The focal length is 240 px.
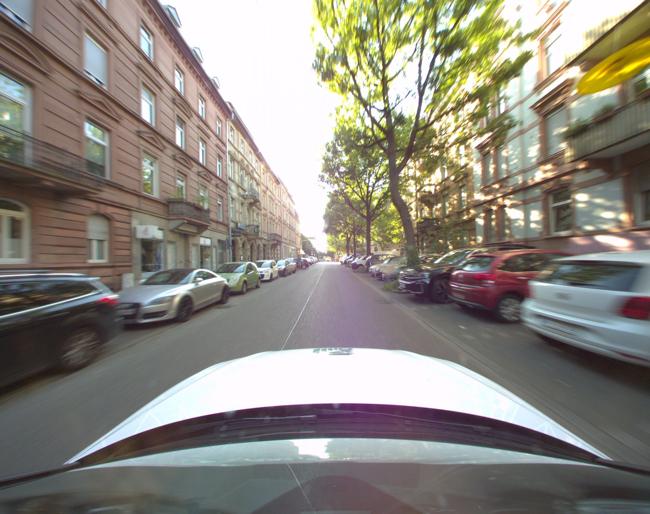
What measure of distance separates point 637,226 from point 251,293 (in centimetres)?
1471

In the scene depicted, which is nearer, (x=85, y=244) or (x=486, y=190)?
(x=85, y=244)

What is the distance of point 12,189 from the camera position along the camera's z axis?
23.5 feet

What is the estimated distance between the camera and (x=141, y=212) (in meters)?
12.0

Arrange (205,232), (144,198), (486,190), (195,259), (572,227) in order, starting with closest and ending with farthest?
(572,227)
(144,198)
(486,190)
(195,259)
(205,232)

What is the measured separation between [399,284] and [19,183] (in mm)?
12070

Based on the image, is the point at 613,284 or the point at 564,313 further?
the point at 564,313

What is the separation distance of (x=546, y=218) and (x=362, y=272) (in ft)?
42.9

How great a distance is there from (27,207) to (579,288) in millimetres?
13718

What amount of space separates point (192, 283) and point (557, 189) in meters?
15.8

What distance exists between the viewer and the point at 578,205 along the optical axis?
10.4 m

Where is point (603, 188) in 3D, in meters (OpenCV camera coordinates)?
(10.60, -2.56, 9.40)

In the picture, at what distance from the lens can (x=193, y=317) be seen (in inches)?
268

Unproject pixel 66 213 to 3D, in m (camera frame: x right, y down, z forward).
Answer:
(-9.37, -1.47, 8.67)

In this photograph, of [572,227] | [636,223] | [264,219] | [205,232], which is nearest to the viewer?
[636,223]

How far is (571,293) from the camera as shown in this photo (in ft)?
10.3

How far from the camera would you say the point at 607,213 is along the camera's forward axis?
9305mm

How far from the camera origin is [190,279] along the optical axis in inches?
278

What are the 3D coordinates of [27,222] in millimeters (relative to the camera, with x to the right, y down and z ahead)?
(-9592, -1031, 7735)

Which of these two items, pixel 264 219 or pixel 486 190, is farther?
pixel 264 219

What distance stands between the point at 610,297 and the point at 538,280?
3.08 feet

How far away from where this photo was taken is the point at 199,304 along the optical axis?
714 centimetres

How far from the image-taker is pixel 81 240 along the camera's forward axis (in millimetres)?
9132
